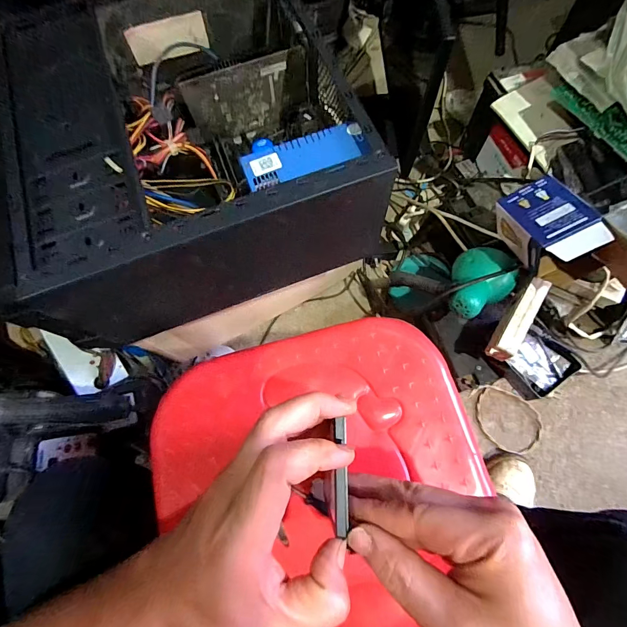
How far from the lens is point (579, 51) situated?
1.789ft

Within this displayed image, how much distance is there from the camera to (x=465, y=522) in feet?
0.59

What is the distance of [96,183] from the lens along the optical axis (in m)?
0.35

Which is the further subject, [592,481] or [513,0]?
[513,0]

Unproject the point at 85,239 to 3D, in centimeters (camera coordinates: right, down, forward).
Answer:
(-21.5, -7.0, 33.1)

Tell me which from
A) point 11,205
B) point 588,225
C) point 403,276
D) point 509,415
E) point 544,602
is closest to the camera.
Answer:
point 544,602

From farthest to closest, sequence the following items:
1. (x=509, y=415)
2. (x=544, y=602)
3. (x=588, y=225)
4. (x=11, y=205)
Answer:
(x=509, y=415) > (x=588, y=225) > (x=11, y=205) > (x=544, y=602)

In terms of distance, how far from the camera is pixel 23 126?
0.37 meters

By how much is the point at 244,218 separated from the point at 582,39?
61.4cm

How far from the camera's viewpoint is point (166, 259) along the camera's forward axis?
0.33 meters

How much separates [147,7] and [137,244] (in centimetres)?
36.8

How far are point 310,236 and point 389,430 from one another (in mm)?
224

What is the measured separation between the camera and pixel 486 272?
589mm

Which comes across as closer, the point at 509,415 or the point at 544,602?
the point at 544,602

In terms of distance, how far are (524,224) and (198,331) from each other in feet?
1.86

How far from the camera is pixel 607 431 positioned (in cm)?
70.3

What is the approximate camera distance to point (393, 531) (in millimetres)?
186

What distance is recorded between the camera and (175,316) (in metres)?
0.46

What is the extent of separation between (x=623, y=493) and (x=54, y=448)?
0.93m

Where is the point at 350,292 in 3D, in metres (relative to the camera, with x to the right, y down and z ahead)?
(0.084, -0.050, 0.829)

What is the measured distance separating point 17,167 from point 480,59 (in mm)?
1111

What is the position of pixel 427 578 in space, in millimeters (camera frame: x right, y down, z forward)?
(55, 128, 172)
